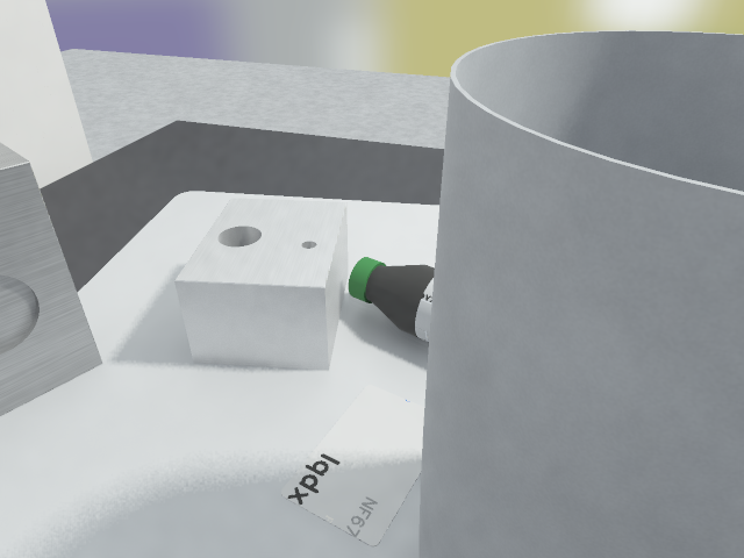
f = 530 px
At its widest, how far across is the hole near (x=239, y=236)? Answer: 2.8 cm
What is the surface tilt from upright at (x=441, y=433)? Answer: 1 deg
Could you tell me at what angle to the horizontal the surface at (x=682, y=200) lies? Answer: 90 deg
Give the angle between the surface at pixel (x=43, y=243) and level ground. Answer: 90 deg
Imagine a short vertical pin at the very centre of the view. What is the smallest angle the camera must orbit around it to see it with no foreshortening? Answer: 34 deg
